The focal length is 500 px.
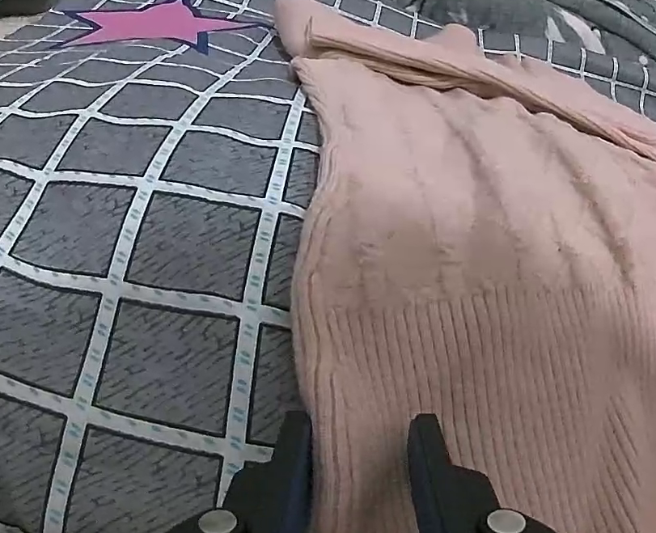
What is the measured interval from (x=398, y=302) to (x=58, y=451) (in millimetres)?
98

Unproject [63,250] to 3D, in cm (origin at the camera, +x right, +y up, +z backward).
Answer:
(-8.1, 0.6, -13.8)

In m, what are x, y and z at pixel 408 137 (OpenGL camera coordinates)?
(0.032, 0.052, -0.196)

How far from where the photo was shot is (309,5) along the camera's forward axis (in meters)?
0.336

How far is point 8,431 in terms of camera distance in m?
0.104

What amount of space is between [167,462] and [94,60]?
9.00 inches

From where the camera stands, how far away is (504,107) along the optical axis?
0.251m

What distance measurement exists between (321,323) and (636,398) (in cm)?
9.3

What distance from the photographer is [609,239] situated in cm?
15.9

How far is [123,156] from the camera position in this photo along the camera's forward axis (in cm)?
16.5

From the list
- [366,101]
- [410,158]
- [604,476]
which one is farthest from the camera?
[366,101]

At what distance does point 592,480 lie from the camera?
0.105 metres

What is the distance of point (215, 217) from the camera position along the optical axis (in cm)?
15.2

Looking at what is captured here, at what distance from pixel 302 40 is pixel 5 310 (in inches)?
9.88

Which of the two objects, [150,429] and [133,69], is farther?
[133,69]

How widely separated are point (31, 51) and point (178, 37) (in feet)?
0.346

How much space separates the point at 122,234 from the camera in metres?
0.144

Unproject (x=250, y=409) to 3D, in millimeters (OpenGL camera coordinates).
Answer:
(-20, -36, -122)

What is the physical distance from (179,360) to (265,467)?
4.7 centimetres

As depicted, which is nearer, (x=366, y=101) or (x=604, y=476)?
(x=604, y=476)

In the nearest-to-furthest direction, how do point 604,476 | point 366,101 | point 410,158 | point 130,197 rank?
1. point 604,476
2. point 130,197
3. point 410,158
4. point 366,101

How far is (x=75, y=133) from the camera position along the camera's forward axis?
17.1 centimetres

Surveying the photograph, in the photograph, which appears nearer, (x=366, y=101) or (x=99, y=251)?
(x=99, y=251)
